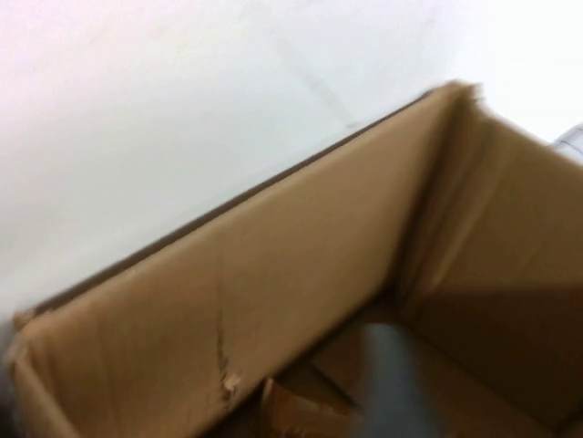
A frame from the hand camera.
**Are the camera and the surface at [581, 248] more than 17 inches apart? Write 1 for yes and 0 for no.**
0

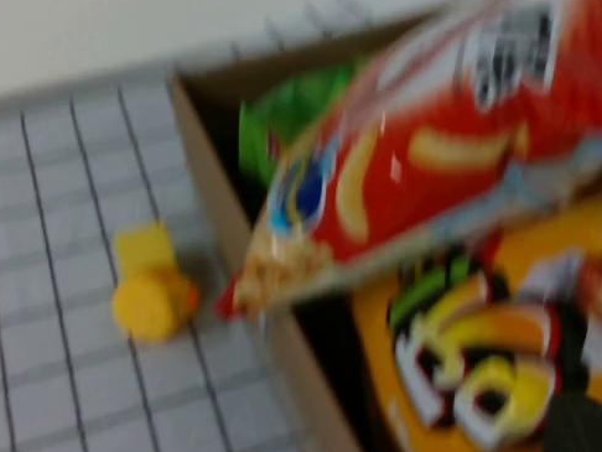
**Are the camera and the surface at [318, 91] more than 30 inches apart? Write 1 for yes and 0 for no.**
0

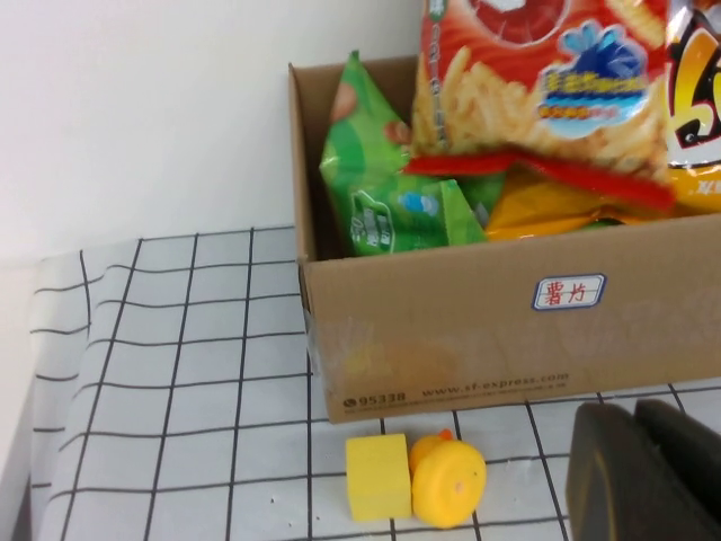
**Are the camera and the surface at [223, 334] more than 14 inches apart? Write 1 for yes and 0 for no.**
1

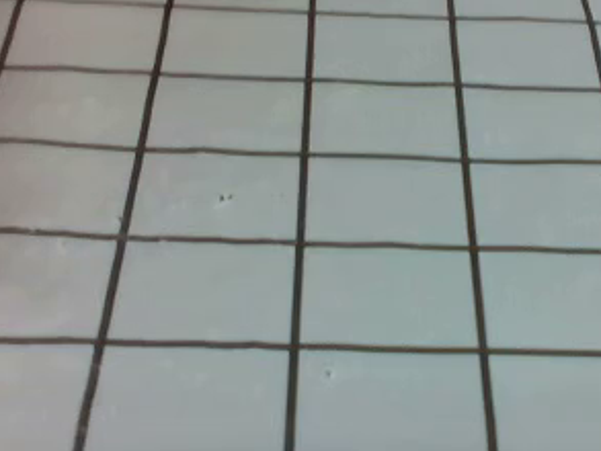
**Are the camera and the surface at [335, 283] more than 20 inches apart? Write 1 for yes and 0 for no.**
0

